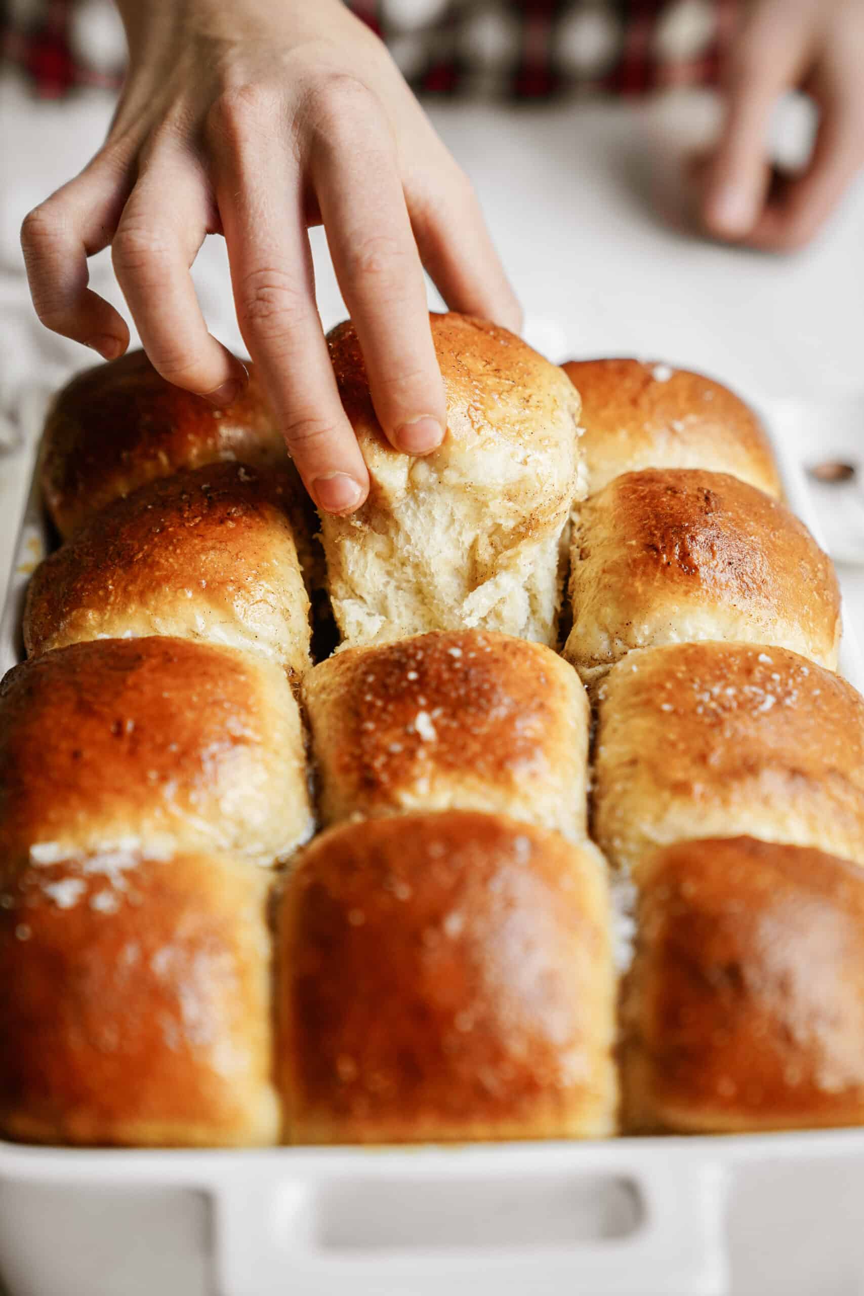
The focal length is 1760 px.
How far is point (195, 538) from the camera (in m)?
0.45
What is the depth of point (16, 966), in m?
0.37
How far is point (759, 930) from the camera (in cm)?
36.7
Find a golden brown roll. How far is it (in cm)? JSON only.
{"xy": [446, 984], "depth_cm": 36.1}
